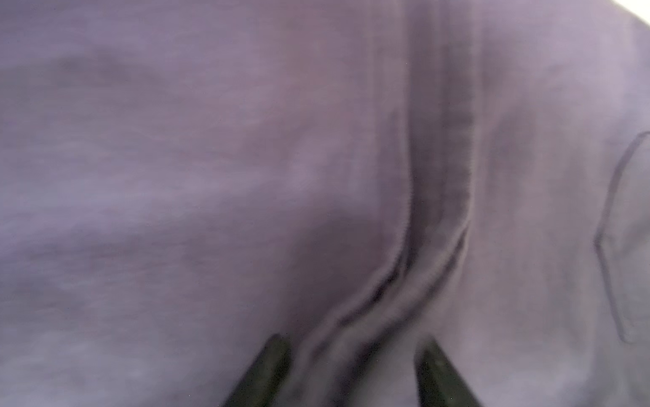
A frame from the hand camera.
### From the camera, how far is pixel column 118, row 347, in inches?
3.7

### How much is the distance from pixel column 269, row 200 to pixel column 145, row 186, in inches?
1.5

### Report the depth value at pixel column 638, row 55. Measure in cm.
15.0

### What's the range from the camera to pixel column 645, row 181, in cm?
15.1

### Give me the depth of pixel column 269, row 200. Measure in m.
0.108

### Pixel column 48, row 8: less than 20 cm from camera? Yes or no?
Yes.

